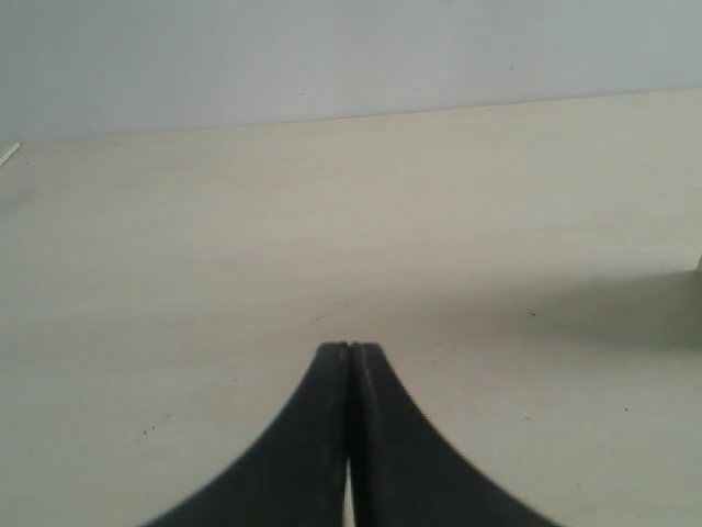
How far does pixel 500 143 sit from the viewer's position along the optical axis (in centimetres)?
58.5

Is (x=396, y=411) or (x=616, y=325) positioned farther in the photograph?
(x=616, y=325)

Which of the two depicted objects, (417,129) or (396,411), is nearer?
(396,411)

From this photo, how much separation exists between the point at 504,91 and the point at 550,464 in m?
0.488

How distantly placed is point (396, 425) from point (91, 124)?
2.222 feet

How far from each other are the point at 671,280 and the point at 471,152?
24.1cm

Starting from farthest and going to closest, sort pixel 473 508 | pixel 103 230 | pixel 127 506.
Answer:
pixel 103 230 → pixel 127 506 → pixel 473 508

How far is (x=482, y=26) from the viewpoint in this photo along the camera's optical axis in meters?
0.614

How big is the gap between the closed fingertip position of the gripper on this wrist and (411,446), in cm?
4.3

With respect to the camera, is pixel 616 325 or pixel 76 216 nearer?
pixel 616 325

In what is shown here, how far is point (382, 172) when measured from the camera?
550mm

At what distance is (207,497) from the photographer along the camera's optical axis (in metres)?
0.063

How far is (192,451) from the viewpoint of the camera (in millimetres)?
303

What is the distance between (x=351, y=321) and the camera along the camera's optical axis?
0.378 metres

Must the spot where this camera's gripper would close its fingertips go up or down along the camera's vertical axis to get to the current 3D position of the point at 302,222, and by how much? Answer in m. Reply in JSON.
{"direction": "up", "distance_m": 0.047}

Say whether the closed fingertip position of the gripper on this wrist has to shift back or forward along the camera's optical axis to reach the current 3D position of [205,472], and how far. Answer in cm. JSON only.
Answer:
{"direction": "forward", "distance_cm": 17.3}

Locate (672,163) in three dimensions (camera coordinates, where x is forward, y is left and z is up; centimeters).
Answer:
(52.7, -31.3, 7.4)

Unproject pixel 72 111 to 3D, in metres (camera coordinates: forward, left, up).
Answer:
(0.647, 0.327, 0.152)

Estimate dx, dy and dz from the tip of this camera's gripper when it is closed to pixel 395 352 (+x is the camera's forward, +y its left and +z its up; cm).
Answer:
(23.2, -2.9, -4.2)

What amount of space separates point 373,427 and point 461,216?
0.408 m

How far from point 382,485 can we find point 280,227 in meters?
0.420

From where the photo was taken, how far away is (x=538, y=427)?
0.988 ft

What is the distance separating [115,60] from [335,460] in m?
0.644

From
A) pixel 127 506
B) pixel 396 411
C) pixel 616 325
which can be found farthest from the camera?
pixel 616 325

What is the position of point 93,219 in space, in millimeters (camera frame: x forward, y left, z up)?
(513, 240, 19)

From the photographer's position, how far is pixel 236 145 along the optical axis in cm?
62.6

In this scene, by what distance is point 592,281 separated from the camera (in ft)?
1.297
